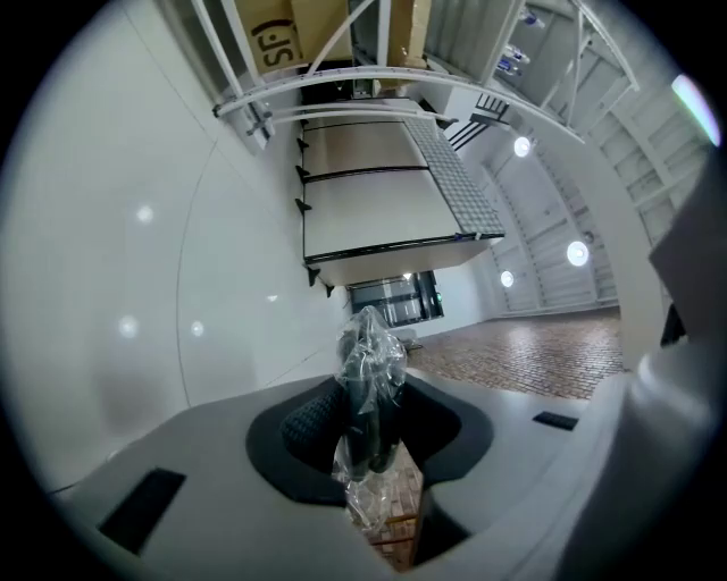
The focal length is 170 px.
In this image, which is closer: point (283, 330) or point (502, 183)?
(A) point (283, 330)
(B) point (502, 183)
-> A
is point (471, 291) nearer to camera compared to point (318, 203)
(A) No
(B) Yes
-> A
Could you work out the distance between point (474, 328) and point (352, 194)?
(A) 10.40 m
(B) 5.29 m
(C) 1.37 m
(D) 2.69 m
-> B
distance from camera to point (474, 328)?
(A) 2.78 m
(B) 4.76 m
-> B
